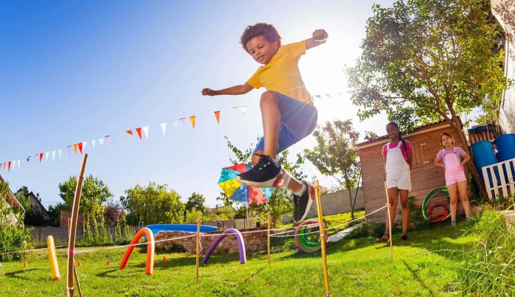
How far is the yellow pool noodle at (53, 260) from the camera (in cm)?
318.0
